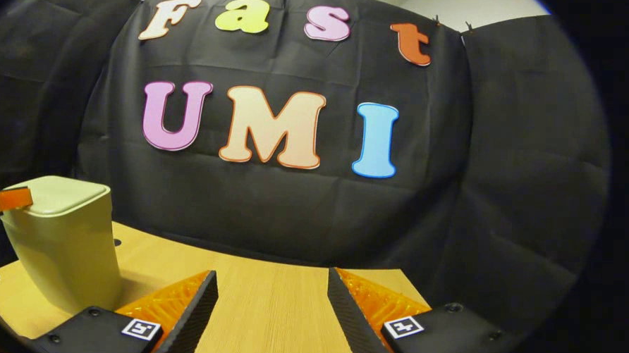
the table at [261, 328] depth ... 37 centimeters
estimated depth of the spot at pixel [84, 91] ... 60 centimeters
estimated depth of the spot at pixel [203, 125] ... 76 centimeters
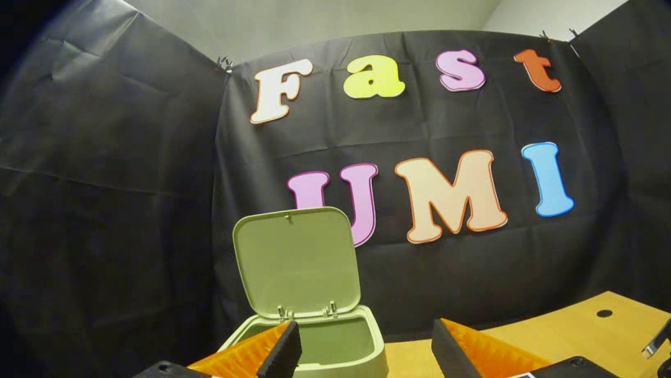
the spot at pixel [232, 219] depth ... 89 centimeters
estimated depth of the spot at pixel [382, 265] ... 74 centimeters
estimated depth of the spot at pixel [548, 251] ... 60 centimeters
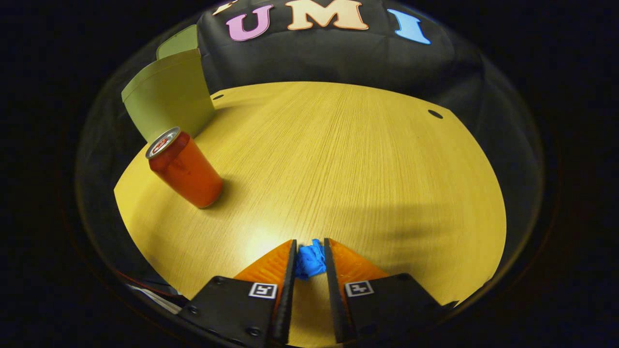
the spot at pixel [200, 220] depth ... 18 centimeters
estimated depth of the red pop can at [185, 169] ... 14 centimeters
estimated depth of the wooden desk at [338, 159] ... 22 centimeters
